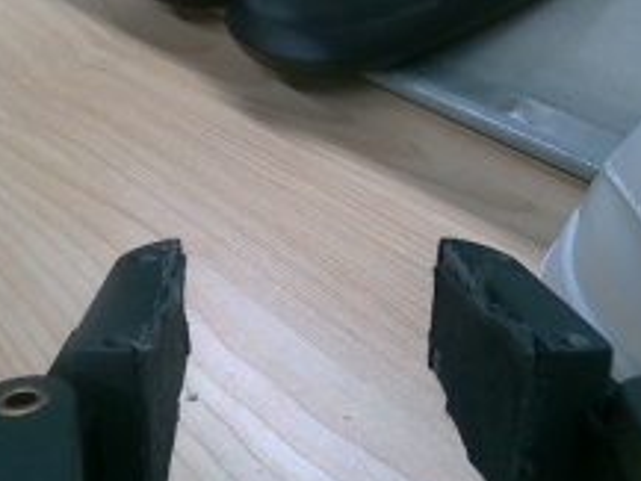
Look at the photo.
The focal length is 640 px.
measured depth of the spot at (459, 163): 262 mm
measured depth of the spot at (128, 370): 69 mm
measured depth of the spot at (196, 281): 232 mm
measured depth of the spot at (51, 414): 63 mm
